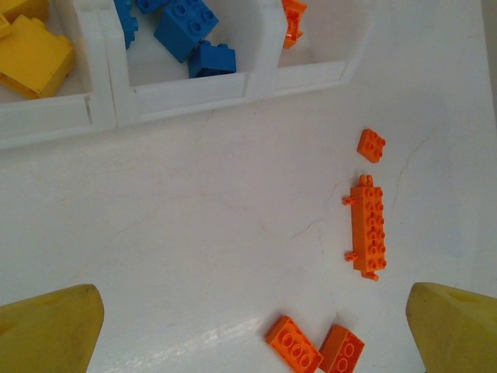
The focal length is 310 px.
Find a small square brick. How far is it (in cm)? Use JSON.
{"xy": [372, 144], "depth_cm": 36.6}
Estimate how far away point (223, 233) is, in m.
0.28
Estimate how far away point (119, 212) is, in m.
0.24
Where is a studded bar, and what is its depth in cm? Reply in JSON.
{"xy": [367, 227], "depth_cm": 34.5}
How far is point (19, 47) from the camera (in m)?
0.18
